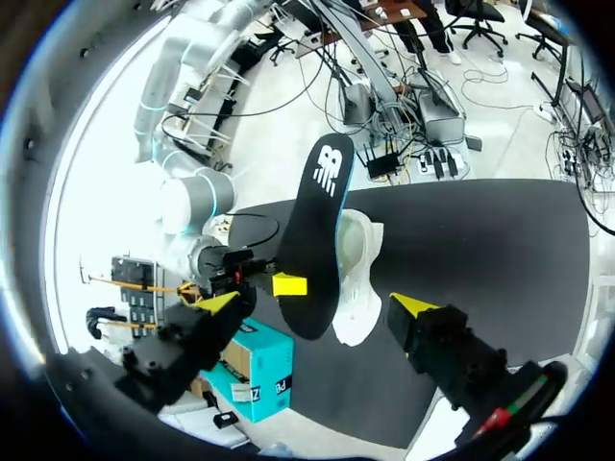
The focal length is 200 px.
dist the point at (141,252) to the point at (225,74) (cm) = 369
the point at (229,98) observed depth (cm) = 320
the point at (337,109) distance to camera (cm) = 115
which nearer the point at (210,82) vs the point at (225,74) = point at (210,82)
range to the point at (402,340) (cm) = 8
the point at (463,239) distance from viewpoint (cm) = 32
